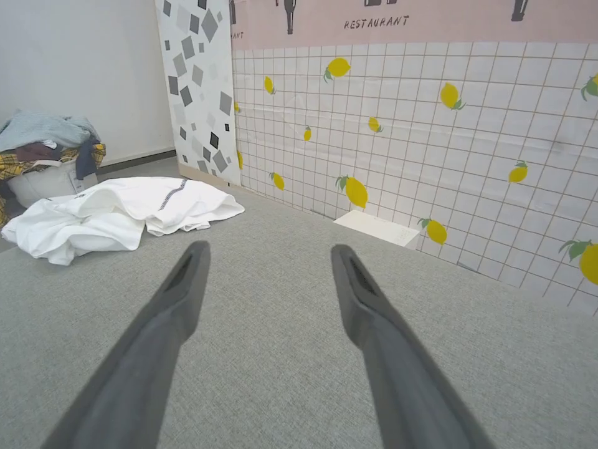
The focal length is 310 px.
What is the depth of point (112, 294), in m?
0.339
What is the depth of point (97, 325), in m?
0.299
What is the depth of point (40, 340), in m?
0.290
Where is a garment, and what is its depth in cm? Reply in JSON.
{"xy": [116, 215], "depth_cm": 43.6}
